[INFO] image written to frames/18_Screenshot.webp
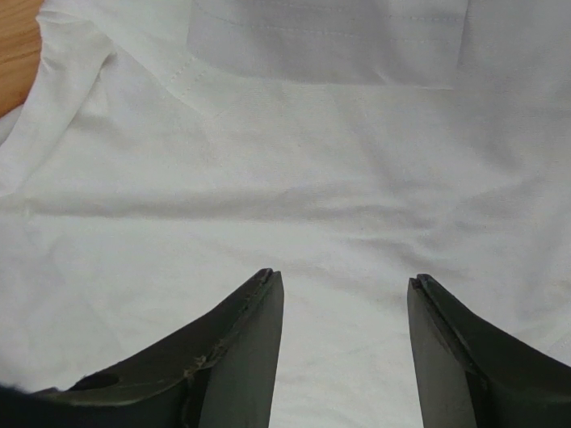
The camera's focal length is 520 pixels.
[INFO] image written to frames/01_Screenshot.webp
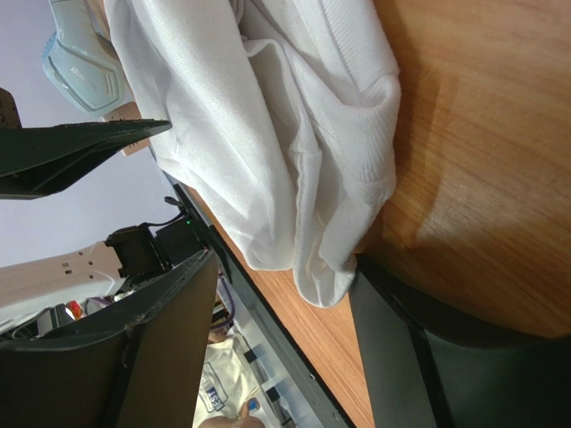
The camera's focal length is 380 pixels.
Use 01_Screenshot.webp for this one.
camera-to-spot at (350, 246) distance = 0.12 m
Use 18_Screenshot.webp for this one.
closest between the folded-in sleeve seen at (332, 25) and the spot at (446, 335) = the spot at (446, 335)
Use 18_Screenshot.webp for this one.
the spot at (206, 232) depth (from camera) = 0.26 m
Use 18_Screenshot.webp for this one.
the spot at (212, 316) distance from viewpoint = 0.11 m
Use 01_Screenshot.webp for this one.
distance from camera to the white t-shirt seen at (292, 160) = 0.12 m
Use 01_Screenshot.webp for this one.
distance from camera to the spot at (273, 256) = 0.15 m
